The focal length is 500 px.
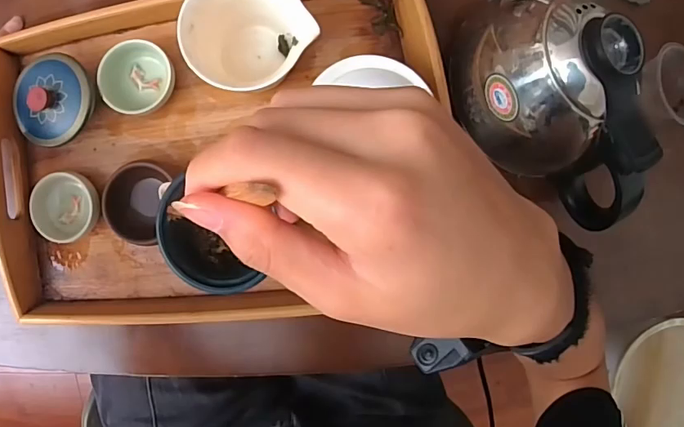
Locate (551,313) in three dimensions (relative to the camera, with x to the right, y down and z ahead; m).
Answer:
(0.087, 0.038, 0.186)

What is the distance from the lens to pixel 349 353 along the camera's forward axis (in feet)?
1.63

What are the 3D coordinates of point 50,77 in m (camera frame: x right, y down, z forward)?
(-0.216, -0.107, 0.325)

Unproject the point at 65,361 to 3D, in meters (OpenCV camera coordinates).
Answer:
(-0.243, 0.139, 0.392)

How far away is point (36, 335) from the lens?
1.266 feet

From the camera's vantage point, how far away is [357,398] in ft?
1.57

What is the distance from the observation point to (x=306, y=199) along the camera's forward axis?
0.446 ft

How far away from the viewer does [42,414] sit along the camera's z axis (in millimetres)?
992

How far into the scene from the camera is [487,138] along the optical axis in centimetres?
36.8

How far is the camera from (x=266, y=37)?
1.210ft

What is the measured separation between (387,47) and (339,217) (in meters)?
0.28

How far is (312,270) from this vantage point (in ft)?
0.53

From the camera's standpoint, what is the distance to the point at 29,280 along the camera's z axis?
35.7cm
